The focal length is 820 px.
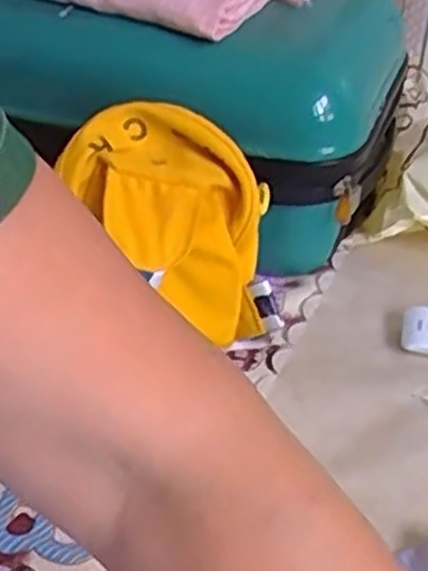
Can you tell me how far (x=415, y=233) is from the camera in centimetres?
78.7

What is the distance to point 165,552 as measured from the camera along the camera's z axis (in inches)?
9.00

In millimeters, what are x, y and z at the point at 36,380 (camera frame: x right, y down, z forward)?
(-45, 24, 208)

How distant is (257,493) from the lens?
22.0 cm

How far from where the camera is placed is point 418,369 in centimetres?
64.0

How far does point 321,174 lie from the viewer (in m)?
0.667

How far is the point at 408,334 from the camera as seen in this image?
0.663 metres

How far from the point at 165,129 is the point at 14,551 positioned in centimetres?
30.5

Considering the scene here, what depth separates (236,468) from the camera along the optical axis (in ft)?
0.729

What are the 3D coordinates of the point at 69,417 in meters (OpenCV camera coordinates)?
(-0.038, 0.035, 0.216)

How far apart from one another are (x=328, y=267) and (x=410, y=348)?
0.390 feet

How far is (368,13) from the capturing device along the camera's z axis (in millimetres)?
767

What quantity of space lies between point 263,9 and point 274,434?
537 millimetres

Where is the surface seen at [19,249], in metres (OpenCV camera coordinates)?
(-0.049, -0.009, 0.211)

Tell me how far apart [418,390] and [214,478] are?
0.432m

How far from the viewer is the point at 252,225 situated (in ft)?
2.005

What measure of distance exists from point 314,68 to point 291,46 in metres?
0.037
